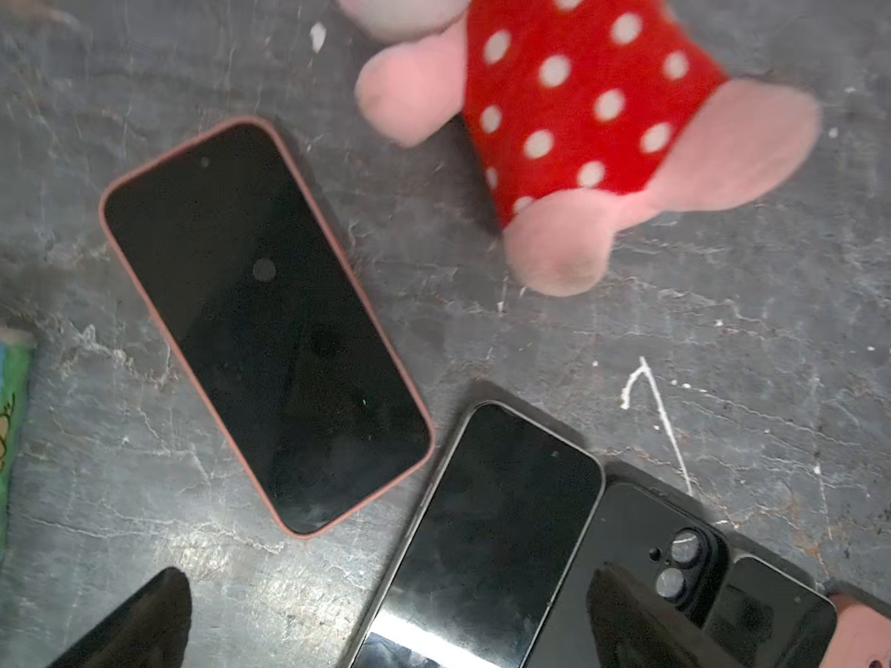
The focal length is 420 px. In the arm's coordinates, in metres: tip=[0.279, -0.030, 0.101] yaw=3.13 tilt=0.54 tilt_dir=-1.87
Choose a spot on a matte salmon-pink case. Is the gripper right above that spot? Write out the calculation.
Matte salmon-pink case: pixel (374, 488)
Where the gripper would land: (358, 499)
Error right in the image ≈ 0.007 m
Error up in the image ≈ 0.004 m
Image right, in the arm's axes = (cos(yaw), sin(yaw)) = (cos(3.13), sin(3.13)) = (-1.000, 0.012)
Image up, in the arm's axes = (-sin(yaw), cos(yaw)) = (-0.012, -1.000)
Move = error right × image right + error up × image up = 0.007 × (-1.000, 0.012) + 0.004 × (-0.012, -1.000) = (-0.007, -0.004) m
Target = tip + move = (0.279, -0.030) + (-0.007, -0.004) = (0.272, -0.034) m
Distance to move = √((-0.007)² + (-0.004)²) = 0.008 m
Lined up (within 0.02 m)? 0.008 < 0.02, so yes
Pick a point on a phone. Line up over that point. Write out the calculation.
Phone: pixel (267, 326)
Where the gripper would land: (358, 499)
Error right in the image ≈ -0.037 m
Error up in the image ≈ 0.068 m
Image right, in the arm's axes = (cos(yaw), sin(yaw)) = (cos(3.13), sin(3.13)) = (-1.000, 0.012)
Image up, in the arm's axes = (-sin(yaw), cos(yaw)) = (-0.012, -1.000)
Move = error right × image right + error up × image up = -0.037 × (-1.000, 0.012) + 0.068 × (-0.012, -1.000) = (0.036, -0.068) m
Target = tip + move = (0.279, -0.030) + (0.036, -0.068) = (0.315, -0.098) m
Distance to move = √(0.036² + (-0.068)²) = 0.077 m
Lined up to begin with (within 0.02 m)? 0.077 ≥ 0.02, so no
